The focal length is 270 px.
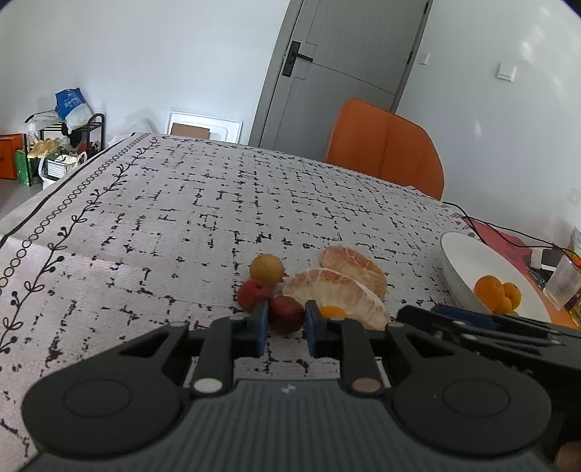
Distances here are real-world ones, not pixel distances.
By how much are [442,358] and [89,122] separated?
1834 mm

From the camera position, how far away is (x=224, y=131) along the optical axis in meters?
1.544

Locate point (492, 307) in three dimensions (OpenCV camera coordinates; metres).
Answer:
(0.230, 0.073, 0.233)

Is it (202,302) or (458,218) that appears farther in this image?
(458,218)

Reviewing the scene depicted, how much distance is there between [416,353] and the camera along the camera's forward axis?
0.071m

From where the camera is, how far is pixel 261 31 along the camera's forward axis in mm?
1217

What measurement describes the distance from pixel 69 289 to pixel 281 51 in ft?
5.391

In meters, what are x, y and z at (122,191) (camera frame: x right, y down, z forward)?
(-0.180, -0.055, 0.251)

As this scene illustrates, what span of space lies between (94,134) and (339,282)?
186.5cm

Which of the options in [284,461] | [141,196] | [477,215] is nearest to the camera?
[284,461]

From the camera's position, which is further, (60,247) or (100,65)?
(100,65)

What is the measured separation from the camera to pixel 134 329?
0.138 metres

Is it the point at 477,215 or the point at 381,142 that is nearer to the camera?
the point at 381,142

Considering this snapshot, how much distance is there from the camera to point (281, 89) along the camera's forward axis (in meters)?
1.449

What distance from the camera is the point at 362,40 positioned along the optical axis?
1.293m

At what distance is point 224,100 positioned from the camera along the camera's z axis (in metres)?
1.447

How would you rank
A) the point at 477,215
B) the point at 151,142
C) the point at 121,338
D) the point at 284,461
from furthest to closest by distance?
the point at 477,215 > the point at 151,142 > the point at 121,338 > the point at 284,461

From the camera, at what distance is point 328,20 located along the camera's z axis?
1200mm

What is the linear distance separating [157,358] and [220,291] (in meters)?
0.121

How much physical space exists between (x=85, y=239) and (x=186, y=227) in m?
0.093

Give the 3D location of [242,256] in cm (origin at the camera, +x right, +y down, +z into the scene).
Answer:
(-3.8, 1.2, 22.4)

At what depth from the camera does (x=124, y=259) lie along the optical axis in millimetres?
177

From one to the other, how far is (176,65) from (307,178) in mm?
1460
